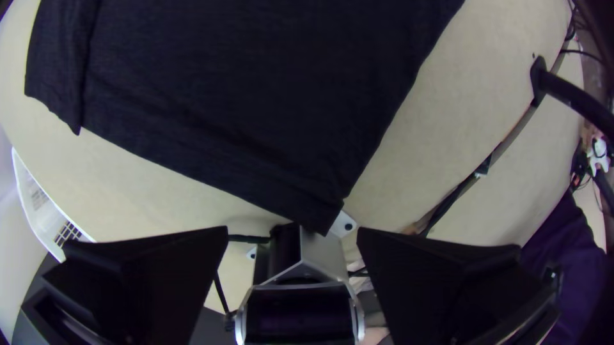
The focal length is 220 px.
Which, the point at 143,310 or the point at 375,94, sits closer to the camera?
the point at 143,310

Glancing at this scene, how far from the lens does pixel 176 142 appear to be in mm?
158

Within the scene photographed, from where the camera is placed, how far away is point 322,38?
0.120 meters

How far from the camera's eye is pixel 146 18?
102mm

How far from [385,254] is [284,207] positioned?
0.383 ft

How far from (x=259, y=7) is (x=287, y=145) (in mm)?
101

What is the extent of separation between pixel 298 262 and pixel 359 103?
123 mm

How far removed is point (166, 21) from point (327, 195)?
0.187 metres

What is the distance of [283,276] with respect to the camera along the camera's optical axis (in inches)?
6.29

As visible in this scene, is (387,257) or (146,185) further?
(146,185)

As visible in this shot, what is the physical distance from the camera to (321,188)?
18.0 cm

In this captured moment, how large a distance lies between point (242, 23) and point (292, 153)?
10.1 cm

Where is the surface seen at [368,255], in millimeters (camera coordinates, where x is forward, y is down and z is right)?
(97, 38, 37)

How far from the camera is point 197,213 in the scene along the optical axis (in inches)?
7.94

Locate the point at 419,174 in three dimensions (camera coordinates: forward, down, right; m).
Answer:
(0.177, -0.002, 0.116)

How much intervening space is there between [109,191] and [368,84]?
10.98 inches

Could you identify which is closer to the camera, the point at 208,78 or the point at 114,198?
the point at 208,78

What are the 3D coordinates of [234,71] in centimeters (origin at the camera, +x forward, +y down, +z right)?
(13.1, -7.0, -3.8)

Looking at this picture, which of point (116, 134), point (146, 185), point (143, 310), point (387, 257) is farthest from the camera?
point (146, 185)

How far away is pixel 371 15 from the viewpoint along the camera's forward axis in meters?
0.108

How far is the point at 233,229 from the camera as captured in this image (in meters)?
0.212

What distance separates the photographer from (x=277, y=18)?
0.112 m

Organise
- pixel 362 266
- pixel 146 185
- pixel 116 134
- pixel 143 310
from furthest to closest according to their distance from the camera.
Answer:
pixel 362 266
pixel 146 185
pixel 116 134
pixel 143 310
